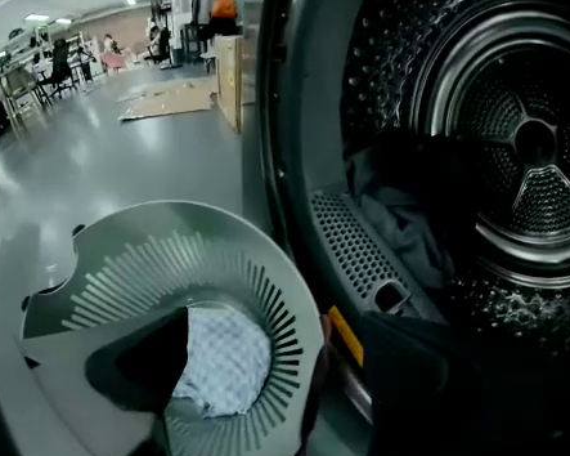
closer to viewer the drum clothes at column 417, row 223 vs the basket at column 148, row 269: The drum clothes
lens-to-pixel column 246, row 304 distance: 43 cm
pixel column 299, row 275 camera range: 20 cm
